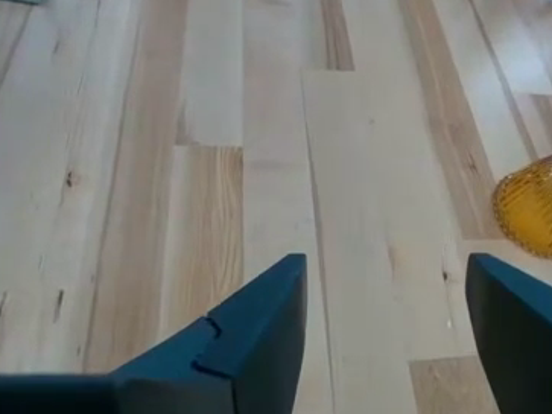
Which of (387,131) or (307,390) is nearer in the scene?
(307,390)

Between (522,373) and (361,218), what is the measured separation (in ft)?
0.806

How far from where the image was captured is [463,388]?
0.263m

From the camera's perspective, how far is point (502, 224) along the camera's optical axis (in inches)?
12.64

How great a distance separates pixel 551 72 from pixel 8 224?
0.441 m

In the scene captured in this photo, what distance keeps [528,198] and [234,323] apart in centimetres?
28.9

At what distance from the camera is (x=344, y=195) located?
330 millimetres

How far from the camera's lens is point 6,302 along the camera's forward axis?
280 millimetres

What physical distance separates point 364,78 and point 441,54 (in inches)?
3.37

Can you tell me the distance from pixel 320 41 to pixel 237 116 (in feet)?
0.370

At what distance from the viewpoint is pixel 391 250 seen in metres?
0.309

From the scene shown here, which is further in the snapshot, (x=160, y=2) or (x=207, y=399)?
(x=160, y=2)

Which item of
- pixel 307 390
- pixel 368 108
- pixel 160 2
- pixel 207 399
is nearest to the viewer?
pixel 207 399

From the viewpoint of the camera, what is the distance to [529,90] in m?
0.402

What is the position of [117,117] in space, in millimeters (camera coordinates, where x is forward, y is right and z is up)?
(354, -106, 61)

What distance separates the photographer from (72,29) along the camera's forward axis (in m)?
0.399

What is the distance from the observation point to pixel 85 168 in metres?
0.330

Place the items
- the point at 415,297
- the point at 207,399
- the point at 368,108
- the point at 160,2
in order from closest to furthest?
the point at 207,399
the point at 415,297
the point at 368,108
the point at 160,2

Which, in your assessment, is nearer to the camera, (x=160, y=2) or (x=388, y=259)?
(x=388, y=259)

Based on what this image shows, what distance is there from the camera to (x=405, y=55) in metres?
0.415

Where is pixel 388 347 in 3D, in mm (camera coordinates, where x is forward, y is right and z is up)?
(275, 64, -80)

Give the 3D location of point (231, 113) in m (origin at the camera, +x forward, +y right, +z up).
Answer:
(0.363, -0.030, 0.068)

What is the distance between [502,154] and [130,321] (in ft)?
0.930
